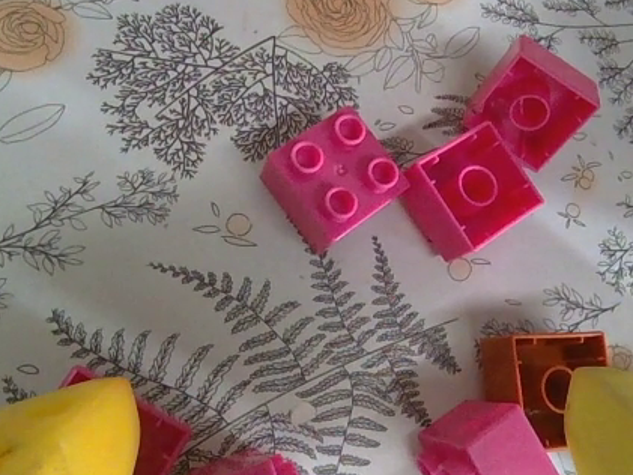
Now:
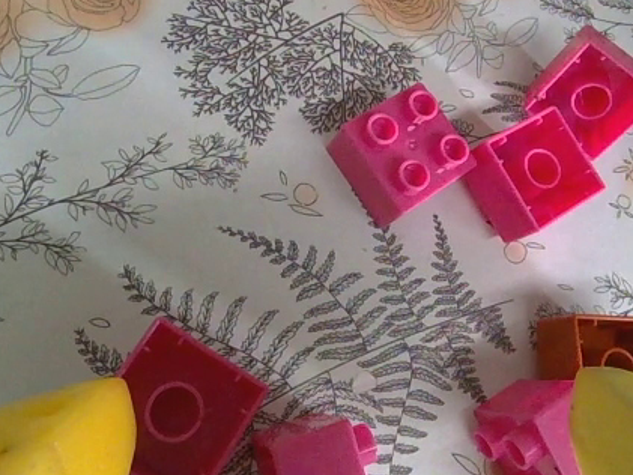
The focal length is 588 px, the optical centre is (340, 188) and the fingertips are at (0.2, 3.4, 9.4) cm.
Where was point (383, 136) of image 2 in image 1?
[308, 164]
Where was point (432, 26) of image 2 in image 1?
[369, 42]
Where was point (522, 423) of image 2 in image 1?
[460, 449]
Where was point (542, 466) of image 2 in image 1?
out of view
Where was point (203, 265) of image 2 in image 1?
[134, 304]
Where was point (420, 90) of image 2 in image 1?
[347, 114]
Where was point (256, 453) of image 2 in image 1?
out of view
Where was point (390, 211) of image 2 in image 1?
[323, 238]
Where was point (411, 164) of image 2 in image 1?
[337, 192]
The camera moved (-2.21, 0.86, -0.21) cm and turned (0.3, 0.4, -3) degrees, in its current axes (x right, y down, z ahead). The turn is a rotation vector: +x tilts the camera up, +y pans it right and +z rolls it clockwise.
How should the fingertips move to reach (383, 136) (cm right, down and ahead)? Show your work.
Same point in image 1: (308, 164)
Lens distortion: small
Without the rotation = (308, 164) rotated by (-0.3, -0.4, 3) degrees = (305, 165)
Disparity in x = 305 - 383 = -78 px
Pixels from centre = 305 - 340 = -35 px
Depth = (focal length · move right - pixels from centre · move ahead) / disparity = (588 · (-2.21) - (-35) · (-0.21)) / (-78) = (-1299.48 - 7.35) / (-78) = -1306.83 / (-78) = 16.8 cm
Right of the camera = (x - centre x) · depth / focal length = (383 - 340) · 16.8 / 588 = 1.2 cm
Down from the camera = (y - centre y) · depth / focal length = (136 - 188) · 16.8 / 588 = -1.5 cm
Offset = (right, down, depth) - fingertips = (1.2, -1.5, 16.8) - (0.2, 3.4, 9.4) = (1.0, -4.9, 7.4) cm
Between the fingers? no
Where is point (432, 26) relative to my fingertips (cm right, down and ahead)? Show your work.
Same point in image 1: (369, 42)
Lens distortion: small
Without the rotation = (369, 42) rotated by (-0.3, -0.4, 3) degrees = (372, 47)
Disparity in x = 372 - 432 = -60 px
Pixels from centre = 372 - 340 = 32 px
Depth = (focal length · move right - pixels from centre · move ahead) / disparity = (588 · (-2.21) - 32 · (-0.21)) / (-60) = (-1299.48 - (-6.72)) / (-60) = -1292.76 / (-60) = 21.5 cm
Right of the camera = (x - centre x) · depth / focal length = (432 - 340) · 21.5 / 588 = 3.4 cm
Down from the camera = (y - centre y) · depth / focal length = (26 - 188) · 21.5 / 588 = -5.9 cm
Offset = (right, down, depth) - fingertips = (3.4, -5.9, 21.5) - (0.2, 3.4, 9.4) = (3.2, -9.3, 12.1) cm
Between the fingers? no
